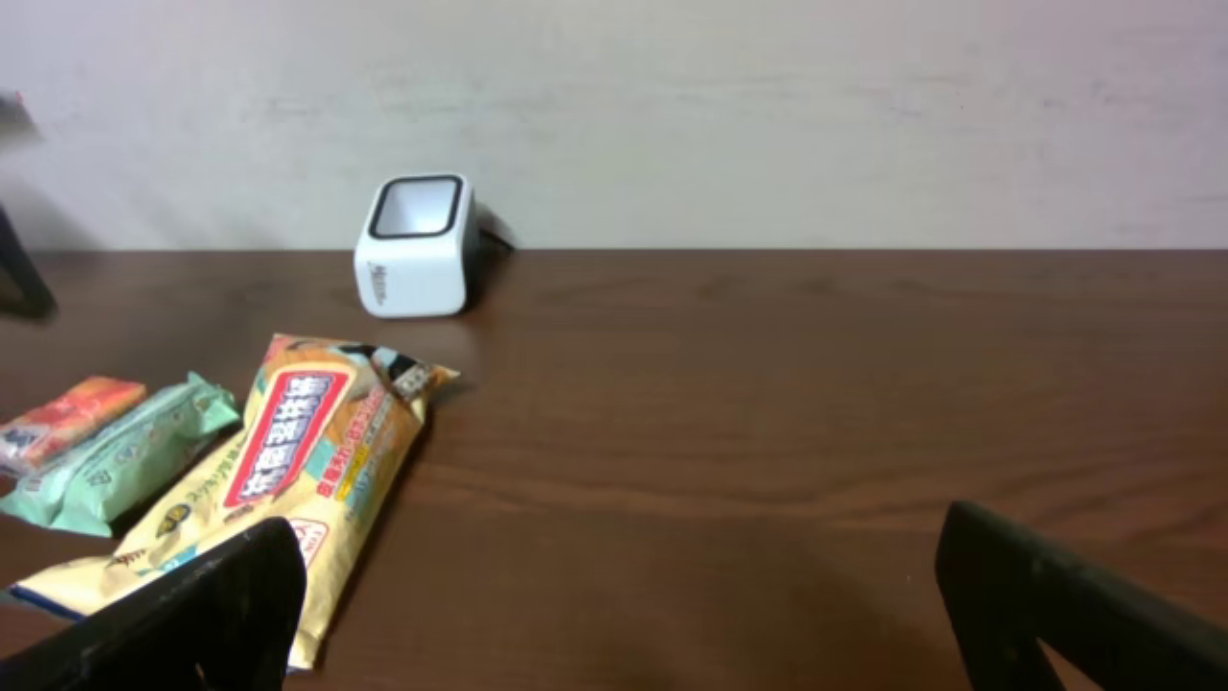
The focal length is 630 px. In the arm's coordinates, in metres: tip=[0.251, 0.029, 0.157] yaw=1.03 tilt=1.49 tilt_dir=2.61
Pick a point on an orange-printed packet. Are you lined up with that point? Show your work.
Orange-printed packet: at (52, 428)
Where the gripper would land if lowered vertically: below the picture
Offset right in the picture ≈ -0.337 m
Offset up in the picture ≈ 0.222 m
Picture right, in the arm's axes = (cos(yaw), sin(yaw)) = (cos(1.03), sin(1.03)) = (0.515, 0.857)
Picture up, in the arm's axes = (-sin(yaw), cos(yaw)) = (-0.857, 0.515)
Move = offset right × picture right + offset up × picture up = -0.337 × (0.515, 0.857) + 0.222 × (-0.857, 0.515) = (-0.364, -0.174) m
Goal = tip + move = (0.251, 0.029) + (-0.364, -0.174) = (-0.113, -0.145) m
Length of the move = √((-0.364)² + (-0.174)²) = 0.403 m
Lined up (within 0.02 m)? 0.403 ≥ 0.02, so no
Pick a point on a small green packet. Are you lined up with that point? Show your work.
Small green packet: at (104, 476)
Where the gripper would land if lowered vertically: below the picture
Offset right in the picture ≈ -0.272 m
Offset up in the picture ≈ 0.176 m
Picture right, in the arm's axes = (cos(yaw), sin(yaw)) = (cos(1.03), sin(1.03)) = (0.515, 0.857)
Picture up, in the arm's axes = (-sin(yaw), cos(yaw)) = (-0.857, 0.515)
Move = offset right × picture right + offset up × picture up = -0.272 × (0.515, 0.857) + 0.176 × (-0.857, 0.515) = (-0.291, -0.142) m
Goal = tip + move = (0.251, 0.029) + (-0.291, -0.142) = (-0.040, -0.113) m
Length of the move = √((-0.291)² + (-0.142)²) = 0.324 m
Lined up (within 0.02 m)? 0.324 ≥ 0.02, so no
